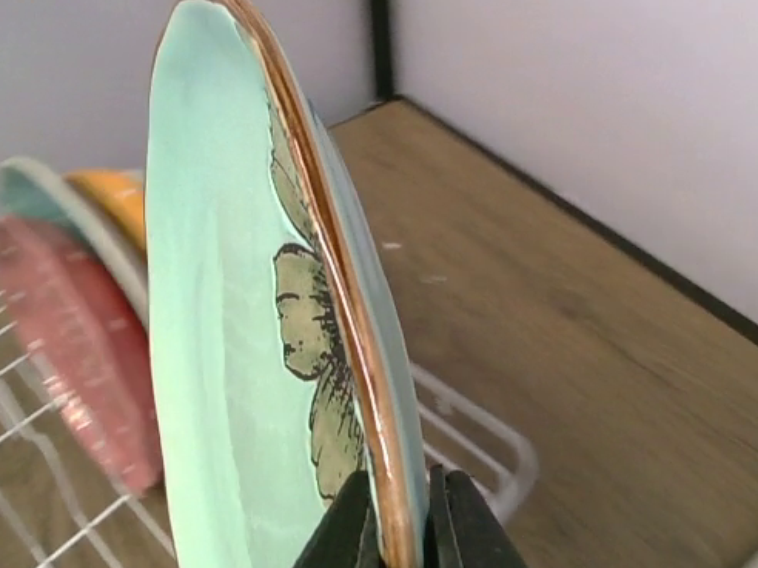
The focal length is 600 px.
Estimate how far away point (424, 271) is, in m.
0.557
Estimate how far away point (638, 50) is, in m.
0.490
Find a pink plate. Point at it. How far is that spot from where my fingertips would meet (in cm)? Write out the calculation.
Where the fingertips would meet: at (407, 506), depth ≈ 9.5 cm
Pink plate: at (73, 316), depth ≈ 31.2 cm
Ahead = object depth - fingertip depth = 31.2 - 9.5 = 21.7 cm
Right of the fingertips ≈ -17.1 cm
Down from the fingertips ≈ -2.0 cm
Total distance = sqrt(ahead^2 + right^2 + down^2) = sqrt(21.7^2 + (-17.1)^2 + (-2.0)^2) = 27.7 cm
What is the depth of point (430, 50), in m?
0.711
